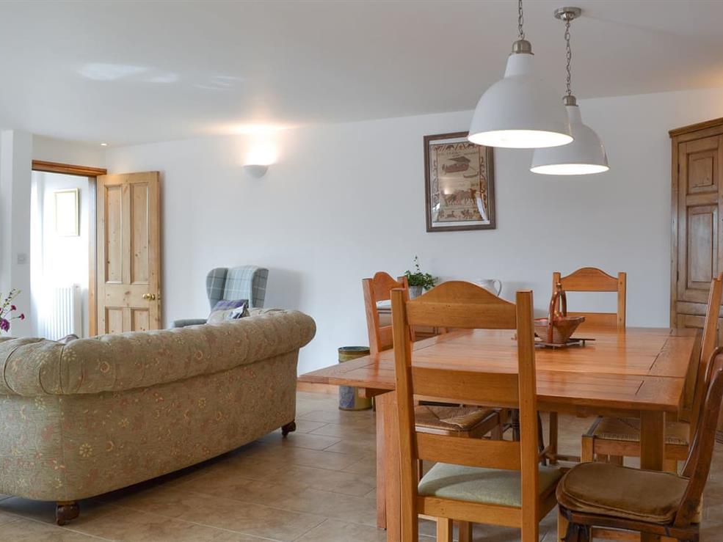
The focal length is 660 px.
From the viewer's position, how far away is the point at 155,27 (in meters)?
3.42

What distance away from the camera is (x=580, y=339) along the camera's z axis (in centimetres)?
277

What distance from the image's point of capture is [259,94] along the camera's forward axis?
15.9 ft

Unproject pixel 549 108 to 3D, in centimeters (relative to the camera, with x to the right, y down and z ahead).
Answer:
(62, -54, 219)

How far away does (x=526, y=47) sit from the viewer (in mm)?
2325

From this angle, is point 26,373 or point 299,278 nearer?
point 26,373

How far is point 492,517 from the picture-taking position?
1799 millimetres

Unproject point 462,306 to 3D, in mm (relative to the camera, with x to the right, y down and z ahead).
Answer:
(255, 90, 1670)

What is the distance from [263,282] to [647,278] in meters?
3.14

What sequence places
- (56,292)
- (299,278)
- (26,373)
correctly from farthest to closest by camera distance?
1. (56,292)
2. (299,278)
3. (26,373)

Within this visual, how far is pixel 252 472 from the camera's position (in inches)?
142

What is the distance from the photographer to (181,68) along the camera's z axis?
4148 millimetres

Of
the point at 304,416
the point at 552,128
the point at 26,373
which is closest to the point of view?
the point at 552,128

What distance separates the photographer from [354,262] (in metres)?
5.87

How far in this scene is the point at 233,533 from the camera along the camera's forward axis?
9.19 feet

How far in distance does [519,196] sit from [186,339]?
3.05 metres

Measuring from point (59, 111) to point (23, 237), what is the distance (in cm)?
148

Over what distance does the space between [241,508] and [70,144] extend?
502 cm

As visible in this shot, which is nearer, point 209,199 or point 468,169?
point 468,169

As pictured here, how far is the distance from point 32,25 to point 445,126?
3.18 meters

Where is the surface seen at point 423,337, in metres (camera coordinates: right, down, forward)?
(0.47, 0.51, 5.05)

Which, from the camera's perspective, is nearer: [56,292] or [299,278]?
[299,278]

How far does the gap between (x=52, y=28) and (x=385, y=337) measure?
236 cm
